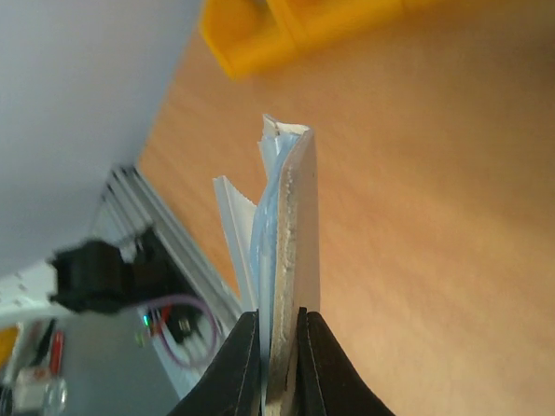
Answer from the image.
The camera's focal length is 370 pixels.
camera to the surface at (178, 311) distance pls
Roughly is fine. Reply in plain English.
Roughly 51 centimeters from the viewpoint.
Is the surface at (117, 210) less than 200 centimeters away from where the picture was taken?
yes
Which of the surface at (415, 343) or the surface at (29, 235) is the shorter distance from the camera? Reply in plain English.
It looks like the surface at (415, 343) is nearer.
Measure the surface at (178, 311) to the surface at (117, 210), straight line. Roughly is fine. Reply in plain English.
Roughly 29 centimeters.
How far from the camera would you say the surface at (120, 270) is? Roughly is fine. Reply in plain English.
Approximately 47 centimeters.
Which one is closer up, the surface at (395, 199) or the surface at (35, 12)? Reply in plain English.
The surface at (395, 199) is nearer.
